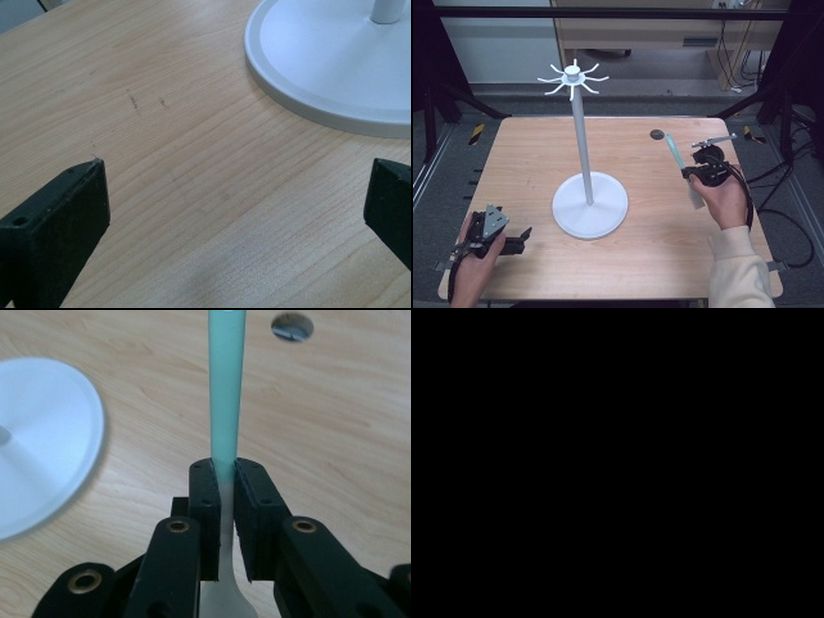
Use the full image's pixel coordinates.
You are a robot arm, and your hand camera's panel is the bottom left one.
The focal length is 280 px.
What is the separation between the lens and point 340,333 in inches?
12.79

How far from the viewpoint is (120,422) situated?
289 mm

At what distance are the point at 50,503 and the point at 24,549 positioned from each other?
4.4 cm

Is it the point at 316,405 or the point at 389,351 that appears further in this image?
the point at 389,351

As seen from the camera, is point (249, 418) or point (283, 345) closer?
point (249, 418)

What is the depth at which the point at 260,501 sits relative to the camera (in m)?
0.076

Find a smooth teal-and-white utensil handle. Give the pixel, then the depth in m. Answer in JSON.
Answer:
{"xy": [223, 381], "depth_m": 0.084}

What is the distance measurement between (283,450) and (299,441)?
19 millimetres

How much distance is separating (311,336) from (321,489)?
187 mm

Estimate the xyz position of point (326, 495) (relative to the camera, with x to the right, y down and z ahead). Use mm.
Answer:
(108, 28, 250)

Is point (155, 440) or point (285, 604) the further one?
point (155, 440)

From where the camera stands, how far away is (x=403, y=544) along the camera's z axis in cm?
23.1

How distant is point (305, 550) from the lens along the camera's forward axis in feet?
0.202

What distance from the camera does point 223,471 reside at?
0.101m

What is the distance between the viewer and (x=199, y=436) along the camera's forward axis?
279mm

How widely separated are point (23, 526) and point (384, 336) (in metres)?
0.424

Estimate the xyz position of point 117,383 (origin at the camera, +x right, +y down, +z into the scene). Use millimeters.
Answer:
(-98, -90, 310)

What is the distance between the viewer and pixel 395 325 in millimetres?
326
